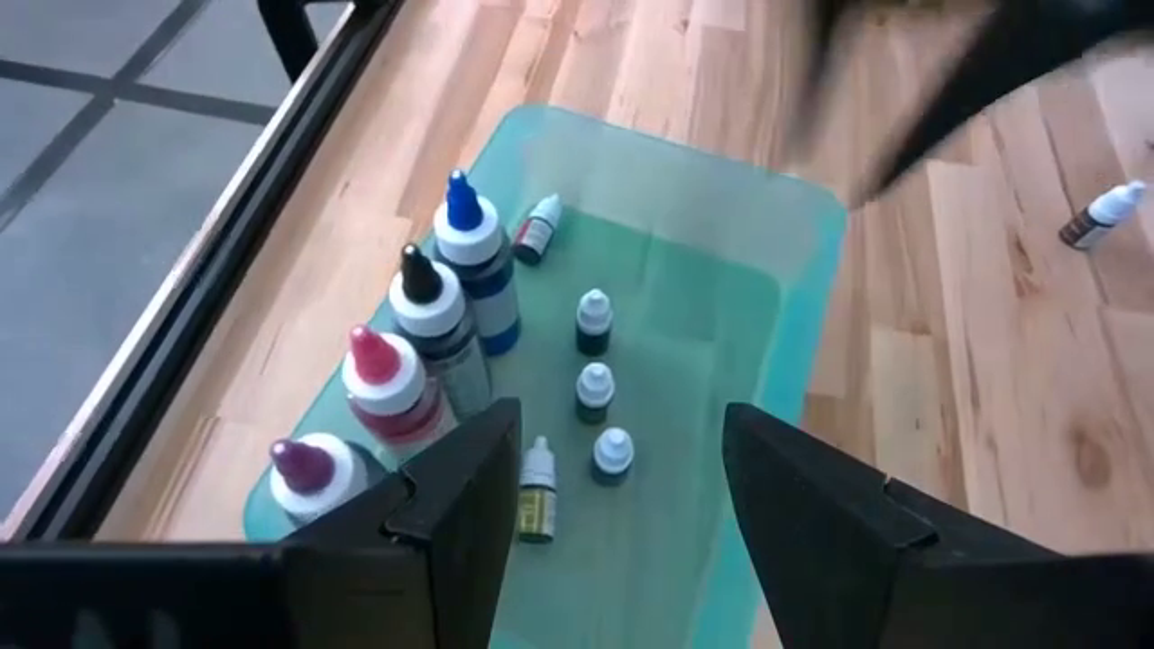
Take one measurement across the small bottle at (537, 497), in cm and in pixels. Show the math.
Actual size: about 4.9 cm
Edges: (535, 542), (540, 437)
Apparent size = sqrt((540 - 535)^2 + (542 - 437)^2) = 105 px
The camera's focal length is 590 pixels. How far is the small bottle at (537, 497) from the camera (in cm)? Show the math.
Depth = focal length * actual size / apparent size = 590 * 4.9 / 105 = 27.5 cm
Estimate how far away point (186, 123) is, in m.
1.625
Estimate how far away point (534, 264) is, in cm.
35.2
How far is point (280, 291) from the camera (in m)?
0.341
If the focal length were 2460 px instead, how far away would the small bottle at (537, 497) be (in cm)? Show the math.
Depth = focal length * actual size / apparent size = 2460 * 4.9 / 105 = 114.8 cm
